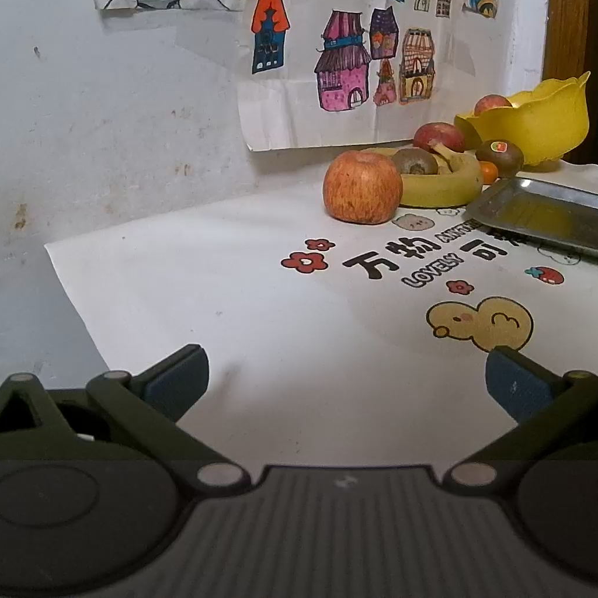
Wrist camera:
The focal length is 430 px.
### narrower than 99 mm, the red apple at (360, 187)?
Yes.

